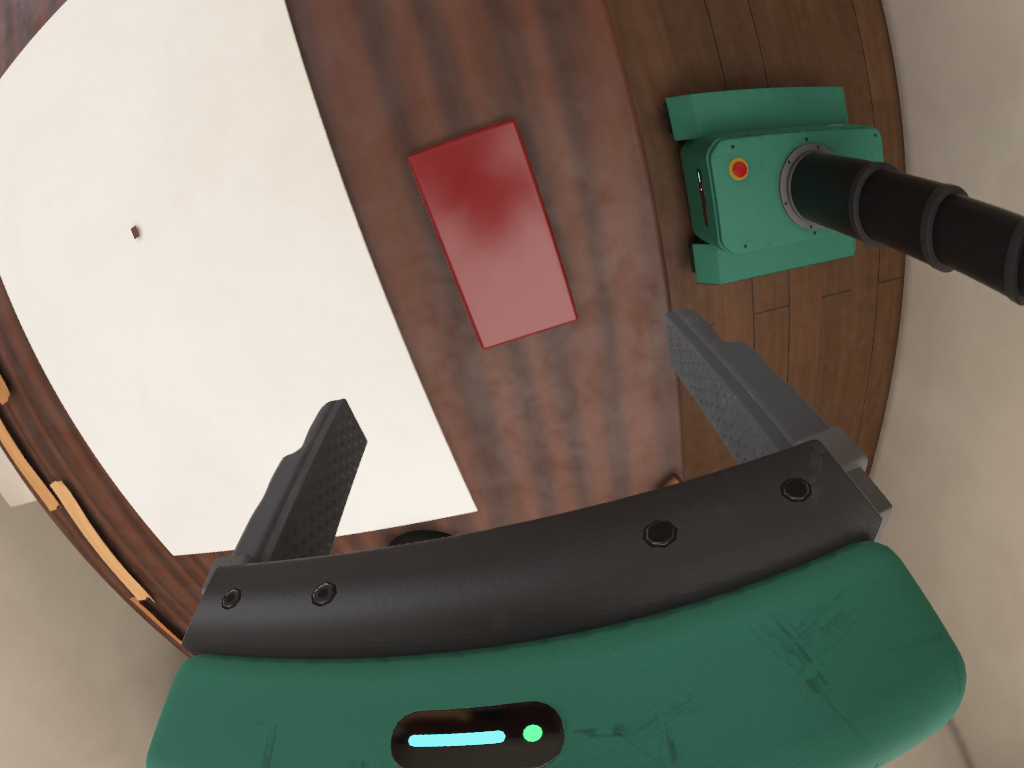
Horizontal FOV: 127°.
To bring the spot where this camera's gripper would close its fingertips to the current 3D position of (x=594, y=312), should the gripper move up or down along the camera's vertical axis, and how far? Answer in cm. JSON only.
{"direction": "up", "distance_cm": 6.2}

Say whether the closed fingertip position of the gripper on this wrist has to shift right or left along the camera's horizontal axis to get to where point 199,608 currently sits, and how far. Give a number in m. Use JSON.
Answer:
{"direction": "left", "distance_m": 0.055}

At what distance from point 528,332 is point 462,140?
0.171 meters

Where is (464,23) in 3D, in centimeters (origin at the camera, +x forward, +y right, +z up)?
(27.5, -3.6, 27.5)

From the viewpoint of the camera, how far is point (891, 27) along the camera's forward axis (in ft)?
2.382

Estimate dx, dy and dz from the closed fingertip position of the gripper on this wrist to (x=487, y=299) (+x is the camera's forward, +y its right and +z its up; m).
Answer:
(0.229, -0.019, 0.070)

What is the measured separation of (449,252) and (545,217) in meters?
0.082

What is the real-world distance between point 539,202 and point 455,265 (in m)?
0.085

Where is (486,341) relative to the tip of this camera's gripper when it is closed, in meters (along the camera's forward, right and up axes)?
(0.248, -0.020, 0.036)

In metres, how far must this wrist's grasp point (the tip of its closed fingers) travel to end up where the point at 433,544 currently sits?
0.091

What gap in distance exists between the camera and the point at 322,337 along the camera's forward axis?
0.397m

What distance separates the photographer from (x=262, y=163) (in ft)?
1.035

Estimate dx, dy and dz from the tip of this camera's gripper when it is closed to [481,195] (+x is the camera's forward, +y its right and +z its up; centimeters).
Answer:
(18.6, -2.2, 14.6)

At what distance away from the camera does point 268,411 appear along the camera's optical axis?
17.06 inches

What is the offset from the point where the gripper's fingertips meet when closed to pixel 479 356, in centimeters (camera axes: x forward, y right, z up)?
(26.3, -2.8, 2.4)

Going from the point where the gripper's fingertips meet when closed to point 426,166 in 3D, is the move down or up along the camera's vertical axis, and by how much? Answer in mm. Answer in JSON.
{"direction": "up", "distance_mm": 167}

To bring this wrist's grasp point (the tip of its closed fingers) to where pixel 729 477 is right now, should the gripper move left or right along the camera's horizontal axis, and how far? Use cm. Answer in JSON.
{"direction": "right", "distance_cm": 3.4}

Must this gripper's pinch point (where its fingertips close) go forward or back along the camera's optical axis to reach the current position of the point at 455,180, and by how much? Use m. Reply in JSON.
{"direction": "forward", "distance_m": 0.179}

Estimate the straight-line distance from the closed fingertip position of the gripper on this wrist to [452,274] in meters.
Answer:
0.241

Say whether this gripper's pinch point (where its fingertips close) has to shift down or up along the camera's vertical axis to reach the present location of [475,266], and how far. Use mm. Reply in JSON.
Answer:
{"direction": "up", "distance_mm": 95}
